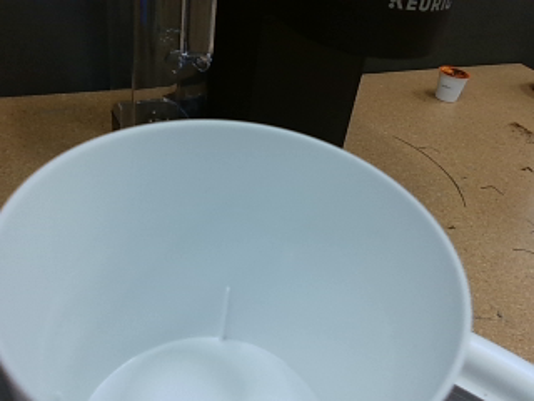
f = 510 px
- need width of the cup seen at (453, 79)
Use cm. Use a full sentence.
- Side to side, the width of the cup seen at (453, 79) is about 3.6 cm.
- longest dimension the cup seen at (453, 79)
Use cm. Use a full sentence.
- The longest side of the cup seen at (453, 79) is approximately 5.5 cm.
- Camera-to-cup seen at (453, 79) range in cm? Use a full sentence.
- The cup seen at (453, 79) sits 79.6 cm from the camera.
